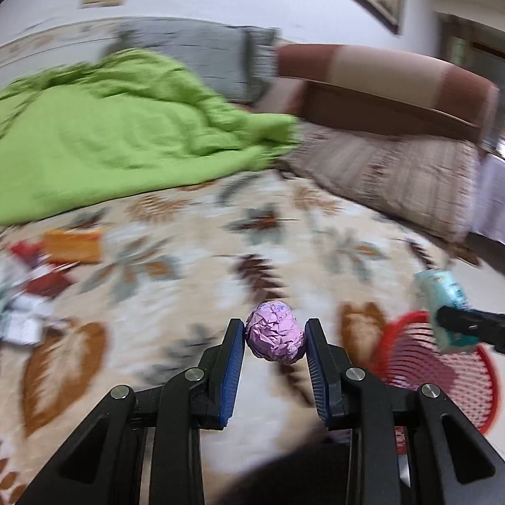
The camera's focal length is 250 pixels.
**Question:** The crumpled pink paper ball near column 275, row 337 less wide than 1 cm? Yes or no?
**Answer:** no

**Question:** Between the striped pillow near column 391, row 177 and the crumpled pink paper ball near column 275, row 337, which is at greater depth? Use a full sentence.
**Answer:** In terms of distance to the camera, between the striped pillow near column 391, row 177 and the crumpled pink paper ball near column 275, row 337 the larger belongs to the striped pillow.

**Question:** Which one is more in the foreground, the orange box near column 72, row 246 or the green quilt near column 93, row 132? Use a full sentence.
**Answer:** Between the green quilt near column 93, row 132 and the orange box near column 72, row 246, the nearer to the camera turns out to be the orange box.

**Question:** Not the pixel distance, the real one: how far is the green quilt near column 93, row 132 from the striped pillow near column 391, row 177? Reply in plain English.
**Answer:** Straight-line distance, the green quilt near column 93, row 132 to the striped pillow near column 391, row 177: 31.4 in.

